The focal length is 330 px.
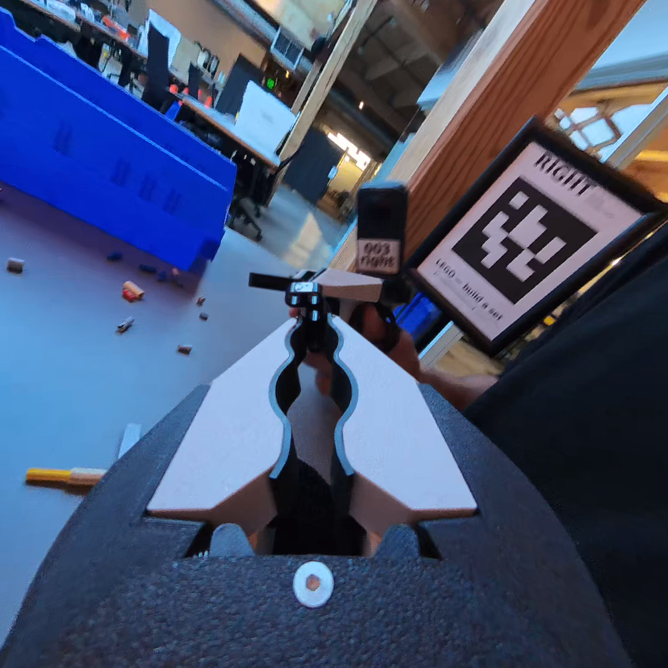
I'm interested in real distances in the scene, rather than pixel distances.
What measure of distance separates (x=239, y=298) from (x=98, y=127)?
0.19 meters

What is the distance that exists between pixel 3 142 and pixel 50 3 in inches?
150.08

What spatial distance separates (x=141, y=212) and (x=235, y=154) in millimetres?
3441

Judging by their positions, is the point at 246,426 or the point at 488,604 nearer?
the point at 488,604

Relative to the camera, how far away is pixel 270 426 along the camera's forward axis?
80 mm

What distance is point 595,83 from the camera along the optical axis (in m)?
2.43

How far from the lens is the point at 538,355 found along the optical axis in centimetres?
30.2

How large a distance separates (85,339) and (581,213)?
65.9 cm

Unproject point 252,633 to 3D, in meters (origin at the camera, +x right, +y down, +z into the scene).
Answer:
(-0.011, 0.041, 0.041)

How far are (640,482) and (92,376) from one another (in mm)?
333

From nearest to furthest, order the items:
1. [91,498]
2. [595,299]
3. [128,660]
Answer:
[128,660] → [91,498] → [595,299]

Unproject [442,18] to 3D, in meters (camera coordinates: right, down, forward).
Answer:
(1.338, -3.920, 4.496)

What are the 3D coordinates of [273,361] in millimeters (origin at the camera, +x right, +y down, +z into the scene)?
(-20, 9, 104)

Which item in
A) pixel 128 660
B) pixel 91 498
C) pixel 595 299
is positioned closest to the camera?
pixel 128 660

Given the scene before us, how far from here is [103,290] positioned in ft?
0.85

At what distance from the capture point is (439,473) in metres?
0.07

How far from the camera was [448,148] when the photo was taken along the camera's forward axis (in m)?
0.73

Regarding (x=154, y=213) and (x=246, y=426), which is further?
(x=154, y=213)

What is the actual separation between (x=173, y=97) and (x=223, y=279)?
9.661 ft

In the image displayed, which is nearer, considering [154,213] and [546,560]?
[546,560]

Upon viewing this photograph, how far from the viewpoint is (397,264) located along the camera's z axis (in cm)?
31.3

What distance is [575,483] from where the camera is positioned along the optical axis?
222mm

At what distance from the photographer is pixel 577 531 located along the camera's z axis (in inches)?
8.06
